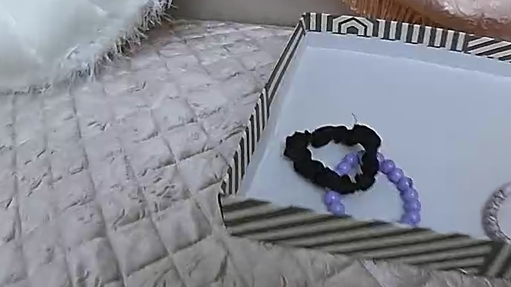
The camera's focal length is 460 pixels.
Hey, quick question: would the black scrunchie be too wide for the gripper if the fingers open to 0.031 m? Format: JSON
=> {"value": true}
i want the striped tray at (247, 217) where the black scrunchie at (301, 143) is. how far left/right, up/down and forward/back in camera terms? I need it in m. Positive means right and up and forward. Format: JSON
=> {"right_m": 0.028, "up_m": 0.047, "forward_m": 0.052}
